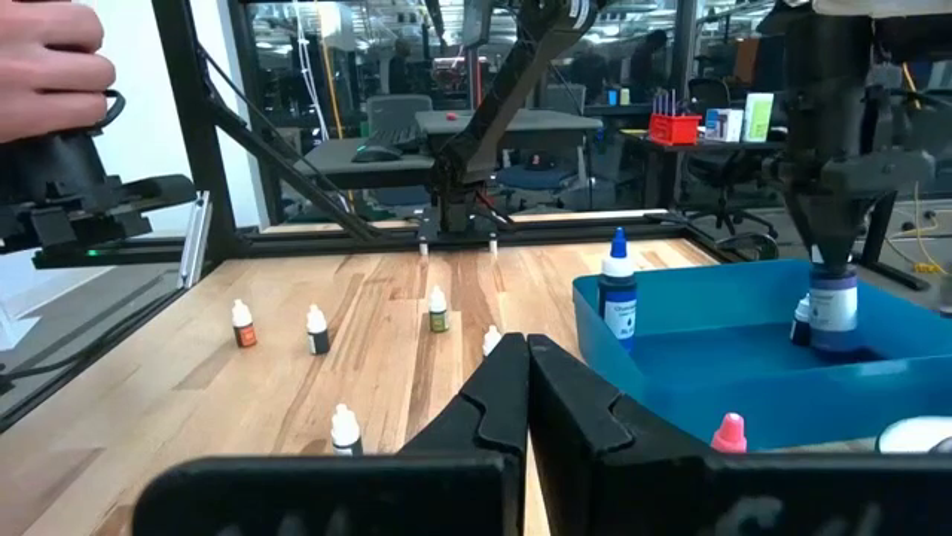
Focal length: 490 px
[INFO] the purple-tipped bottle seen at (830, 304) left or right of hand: Right.
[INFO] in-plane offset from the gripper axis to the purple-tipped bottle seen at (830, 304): 28.5 cm to the right; 11.2 cm down.
